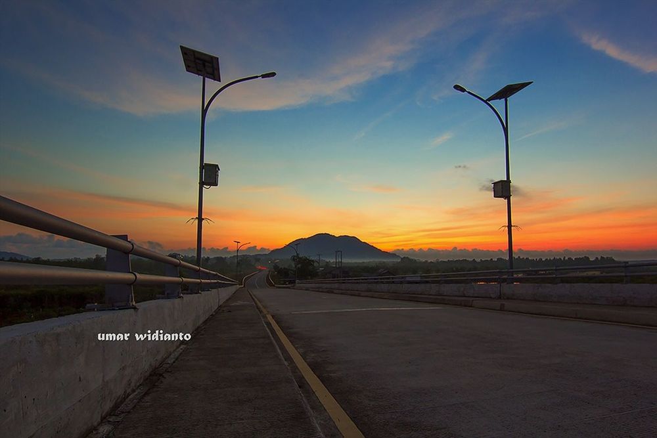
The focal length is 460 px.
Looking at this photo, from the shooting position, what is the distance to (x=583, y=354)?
6902 mm

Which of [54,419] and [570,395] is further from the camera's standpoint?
[570,395]

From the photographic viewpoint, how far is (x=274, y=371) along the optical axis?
6184 millimetres

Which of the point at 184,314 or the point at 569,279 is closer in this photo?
the point at 184,314

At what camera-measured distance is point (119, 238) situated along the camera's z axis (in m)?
5.07

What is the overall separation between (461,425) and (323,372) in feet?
8.62

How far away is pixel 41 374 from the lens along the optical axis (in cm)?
299

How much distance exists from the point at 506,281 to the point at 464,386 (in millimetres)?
14305

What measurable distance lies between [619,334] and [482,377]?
489 cm

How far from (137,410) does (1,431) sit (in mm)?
1940

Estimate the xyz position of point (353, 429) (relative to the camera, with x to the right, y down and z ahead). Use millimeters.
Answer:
(224, 1862, 4066)

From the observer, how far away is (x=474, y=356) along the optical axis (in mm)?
6969

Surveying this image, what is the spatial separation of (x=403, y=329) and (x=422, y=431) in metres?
6.39

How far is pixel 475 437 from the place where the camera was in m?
3.83

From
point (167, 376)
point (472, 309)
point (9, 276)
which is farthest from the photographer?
point (472, 309)

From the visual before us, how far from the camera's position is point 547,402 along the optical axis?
4656 mm

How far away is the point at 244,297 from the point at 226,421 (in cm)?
3073

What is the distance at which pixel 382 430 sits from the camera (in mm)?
4051

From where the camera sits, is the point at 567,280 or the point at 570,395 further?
the point at 567,280

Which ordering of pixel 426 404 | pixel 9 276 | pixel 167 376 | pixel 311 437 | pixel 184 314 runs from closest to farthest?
1. pixel 9 276
2. pixel 311 437
3. pixel 426 404
4. pixel 167 376
5. pixel 184 314

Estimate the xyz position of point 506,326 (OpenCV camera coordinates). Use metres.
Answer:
(4.08, 2.46, 10.55)

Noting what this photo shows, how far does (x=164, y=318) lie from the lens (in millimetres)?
6797

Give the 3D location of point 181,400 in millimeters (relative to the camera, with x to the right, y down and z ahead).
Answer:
(-1536, 1897, 4805)
